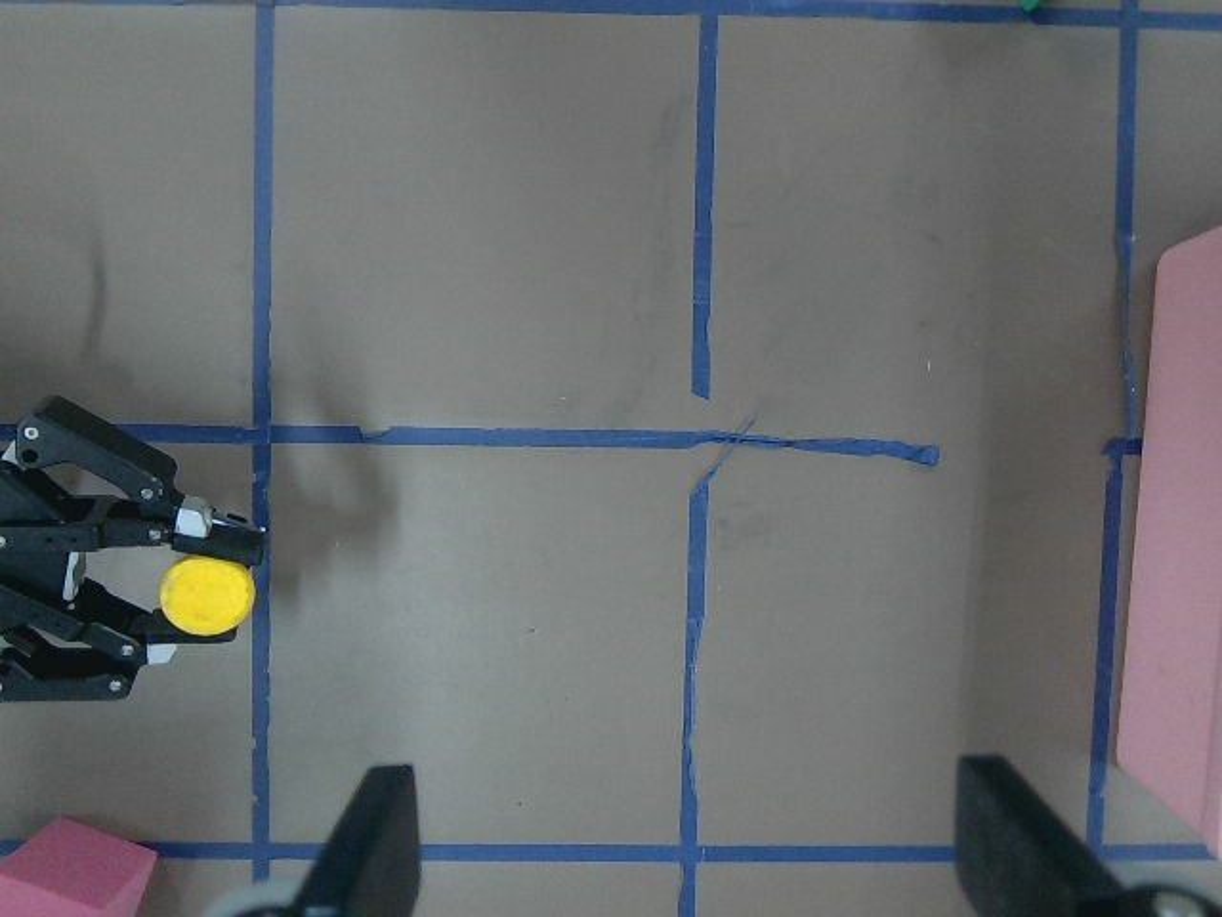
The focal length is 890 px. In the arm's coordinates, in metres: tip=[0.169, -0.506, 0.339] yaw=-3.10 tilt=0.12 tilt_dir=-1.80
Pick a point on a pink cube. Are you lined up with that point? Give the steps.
Pink cube: pixel (73, 870)
Spot straight below the gripper: (624, 573)
Offset right in the image ~ -0.292 m
Offset up in the image ~ -0.145 m
Image right, in the arm's axes = (cos(yaw), sin(yaw)) = (cos(-3.10), sin(-3.10)) = (-0.999, -0.042)
Image up, in the arm's axes = (-sin(yaw), cos(yaw)) = (0.042, -0.999)
Move = offset right * image right + offset up * image up = -0.292 * (-0.999, -0.042) + (-0.145) * (0.042, -0.999) = (0.286, 0.157) m
New position = tip + move = (0.169, -0.506) + (0.286, 0.157) = (0.455, -0.349) m
Distance to move = sqrt(0.286**2 + 0.157**2) = 0.326 m
Lined up (within 0.02 m)? 0.326 >= 0.02, so no
